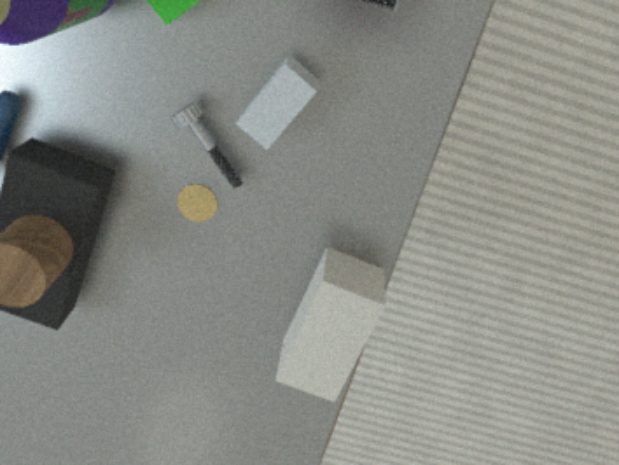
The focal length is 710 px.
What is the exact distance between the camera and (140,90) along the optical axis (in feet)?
1.42

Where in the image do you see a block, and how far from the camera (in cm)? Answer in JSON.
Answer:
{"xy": [278, 102], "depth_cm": 40.0}

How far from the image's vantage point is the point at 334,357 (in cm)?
44.1

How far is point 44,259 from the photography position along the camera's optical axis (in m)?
0.41

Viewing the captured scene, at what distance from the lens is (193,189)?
453 millimetres

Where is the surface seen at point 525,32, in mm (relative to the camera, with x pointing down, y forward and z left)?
(-312, 1101, -338)

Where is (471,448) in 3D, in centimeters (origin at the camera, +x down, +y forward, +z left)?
(45.1, 143.7, -33.8)

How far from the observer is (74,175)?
0.43m

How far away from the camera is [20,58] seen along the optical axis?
1.412 ft

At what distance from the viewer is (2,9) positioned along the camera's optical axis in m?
0.30

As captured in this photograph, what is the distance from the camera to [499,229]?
4.057 feet
